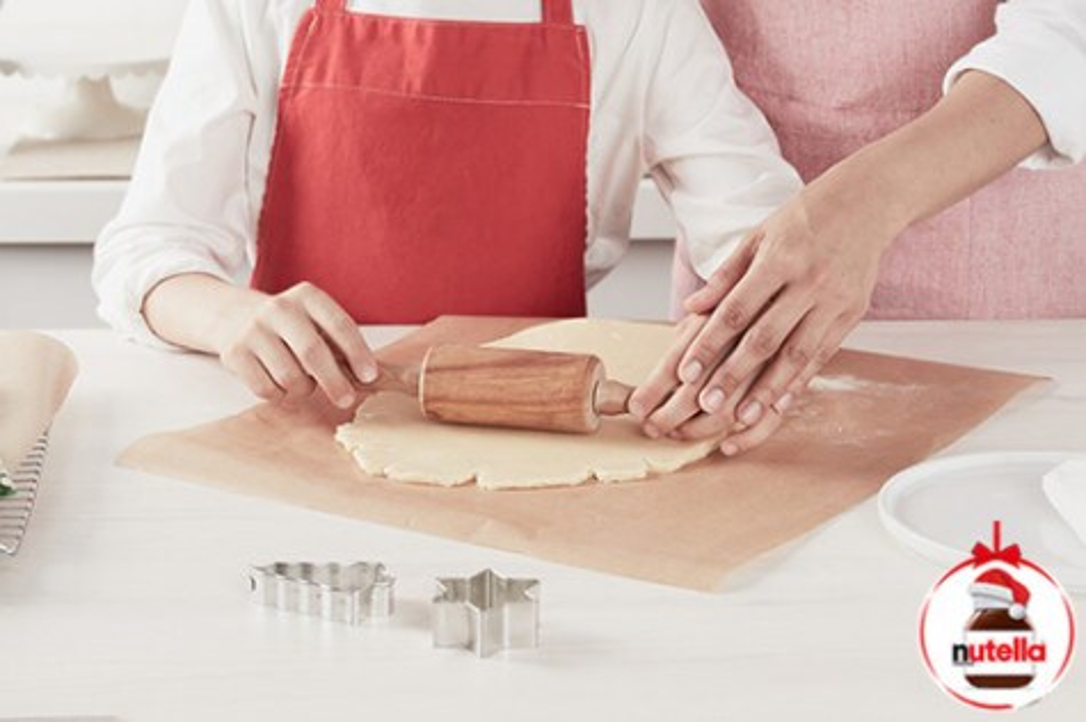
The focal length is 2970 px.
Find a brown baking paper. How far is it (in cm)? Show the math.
Location: (616, 517)
Opposite edges: (122, 462), (1034, 380)
Apparent size = √((1034 − 122)² + (462 − 380)²) = 916 px
True size ≈ 53.9 cm
Depth = focal length × true size / apparent size = 2970 × 53.9 / 916 = 174.8 cm
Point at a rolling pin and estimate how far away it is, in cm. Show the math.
Location: (510, 389)
Opposite edges: (364, 387), (627, 398)
Apparent size = √((627 − 364)² + (398 − 387)²) = 263 px
True size ≈ 16.1 cm
Depth = focal length × true size / apparent size = 2970 × 16.1 / 263 = 181.8 cm
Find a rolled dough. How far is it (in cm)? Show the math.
Location: (510, 448)
Opposite edges: (355, 458), (712, 439)
Apparent size = √((712 − 355)² + (458 − 439)²) = 358 px
True size ≈ 21.6 cm
Depth = focal length × true size / apparent size = 2970 × 21.6 / 358 = 179.2 cm
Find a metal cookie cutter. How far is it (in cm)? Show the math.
Location: (325, 590)
Opposite edges: (252, 583), (392, 597)
Apparent size = √((392 − 252)² + (597 − 583)²) = 141 px
True size ≈ 7.4 cm
Depth = focal length × true size / apparent size = 2970 × 7.4 / 141 = 155.9 cm
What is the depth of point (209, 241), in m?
2.130
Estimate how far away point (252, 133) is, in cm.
218.8
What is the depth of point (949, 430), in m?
1.856
